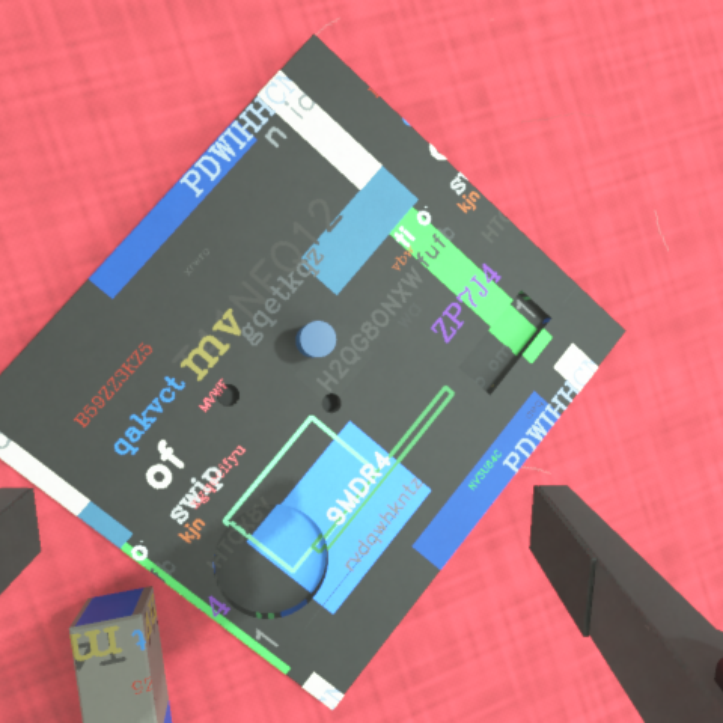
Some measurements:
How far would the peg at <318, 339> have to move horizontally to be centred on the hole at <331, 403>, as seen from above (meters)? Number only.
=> 0.022
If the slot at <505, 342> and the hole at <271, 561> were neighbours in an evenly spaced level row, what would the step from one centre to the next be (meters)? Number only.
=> 0.111
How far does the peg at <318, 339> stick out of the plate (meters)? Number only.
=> 0.016
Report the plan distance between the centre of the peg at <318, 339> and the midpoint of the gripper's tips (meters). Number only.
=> 0.039
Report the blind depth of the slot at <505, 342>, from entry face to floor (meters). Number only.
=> 0.005
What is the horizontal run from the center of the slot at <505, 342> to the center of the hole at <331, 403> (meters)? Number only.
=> 0.067
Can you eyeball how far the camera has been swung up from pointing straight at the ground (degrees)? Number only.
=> 12
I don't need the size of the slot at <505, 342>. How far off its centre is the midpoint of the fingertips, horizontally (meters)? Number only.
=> 0.093
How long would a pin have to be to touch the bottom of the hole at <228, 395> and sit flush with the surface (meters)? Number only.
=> 0.005
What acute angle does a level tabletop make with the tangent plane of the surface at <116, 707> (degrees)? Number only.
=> 0
